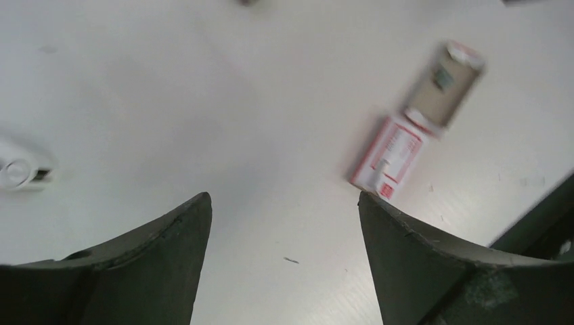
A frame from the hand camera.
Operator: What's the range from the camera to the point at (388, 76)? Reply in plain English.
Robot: Seen from the camera, the point at (388, 76) lies at a depth of 261mm.
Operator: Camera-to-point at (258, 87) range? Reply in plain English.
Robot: The image puts the point at (258, 87) at a depth of 264mm.
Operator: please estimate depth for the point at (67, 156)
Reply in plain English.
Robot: The depth of the point at (67, 156) is 266mm.
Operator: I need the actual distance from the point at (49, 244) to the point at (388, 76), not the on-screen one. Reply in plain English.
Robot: The point at (49, 244) and the point at (388, 76) sit about 341mm from each other.
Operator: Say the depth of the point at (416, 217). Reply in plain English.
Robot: From the lens, the point at (416, 217) is about 252mm away.
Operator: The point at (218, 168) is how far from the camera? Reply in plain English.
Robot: The camera sees the point at (218, 168) at a depth of 261mm.
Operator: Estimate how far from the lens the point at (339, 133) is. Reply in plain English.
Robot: The point at (339, 133) sits 259mm from the camera.
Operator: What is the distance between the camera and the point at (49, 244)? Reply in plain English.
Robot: From the look of it, the point at (49, 244) is 261mm from the camera.
